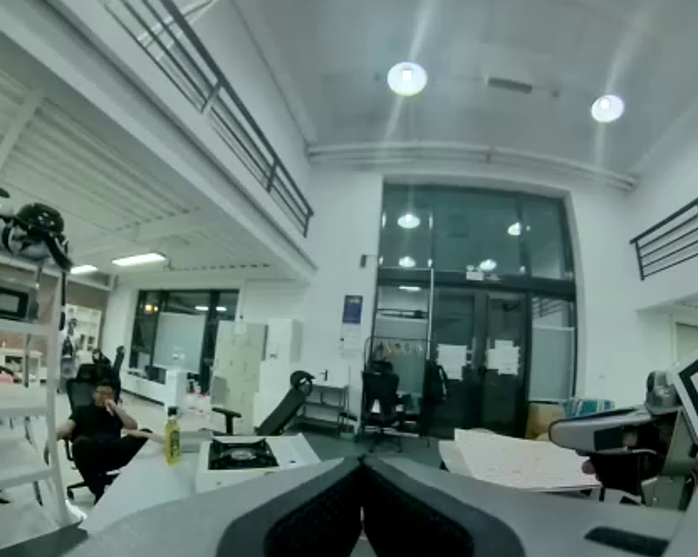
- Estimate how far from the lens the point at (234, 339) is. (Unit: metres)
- 3.725 metres
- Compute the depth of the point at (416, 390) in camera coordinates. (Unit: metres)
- 3.522 metres
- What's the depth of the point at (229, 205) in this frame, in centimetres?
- 225.0 centimetres
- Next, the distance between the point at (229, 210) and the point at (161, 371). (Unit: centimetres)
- 442.7 centimetres
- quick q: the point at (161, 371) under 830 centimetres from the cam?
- yes
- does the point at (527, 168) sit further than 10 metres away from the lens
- no
